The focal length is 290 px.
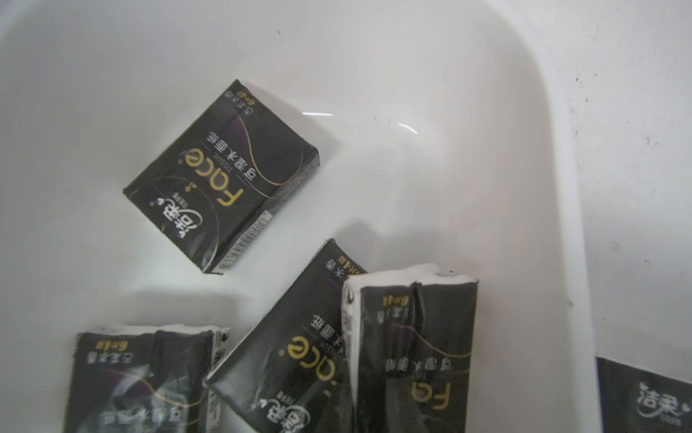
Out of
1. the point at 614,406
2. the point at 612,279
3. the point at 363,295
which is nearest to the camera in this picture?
the point at 363,295

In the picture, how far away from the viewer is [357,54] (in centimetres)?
11.9

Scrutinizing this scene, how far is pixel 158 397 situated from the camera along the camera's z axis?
0.334ft

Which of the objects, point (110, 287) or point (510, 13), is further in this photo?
point (110, 287)

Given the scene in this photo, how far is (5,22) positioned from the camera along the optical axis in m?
0.081

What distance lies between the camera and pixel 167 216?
113 millimetres

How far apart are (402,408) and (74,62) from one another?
145 millimetres

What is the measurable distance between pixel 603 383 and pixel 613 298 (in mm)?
44

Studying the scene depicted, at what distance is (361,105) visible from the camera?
139 mm

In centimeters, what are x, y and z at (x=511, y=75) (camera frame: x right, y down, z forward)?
(5.1, -4.1, 9.2)

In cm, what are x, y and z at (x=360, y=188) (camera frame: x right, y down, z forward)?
(0.7, -1.2, 13.9)

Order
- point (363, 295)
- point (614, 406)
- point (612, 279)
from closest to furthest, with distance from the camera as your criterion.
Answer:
point (363, 295) → point (614, 406) → point (612, 279)

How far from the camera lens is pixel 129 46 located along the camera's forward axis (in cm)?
10.8

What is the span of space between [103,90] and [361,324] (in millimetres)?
125

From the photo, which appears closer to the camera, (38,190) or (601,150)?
(38,190)

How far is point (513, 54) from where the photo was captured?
0.294 feet

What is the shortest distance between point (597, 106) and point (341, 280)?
0.161 m

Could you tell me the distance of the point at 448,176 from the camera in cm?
13.5

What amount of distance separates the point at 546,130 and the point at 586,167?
92 millimetres

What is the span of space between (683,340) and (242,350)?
190mm

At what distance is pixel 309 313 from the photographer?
105 mm

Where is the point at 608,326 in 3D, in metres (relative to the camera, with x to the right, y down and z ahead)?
(0.118, 0.046, 0.132)

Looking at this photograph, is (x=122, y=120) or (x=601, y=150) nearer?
(x=122, y=120)
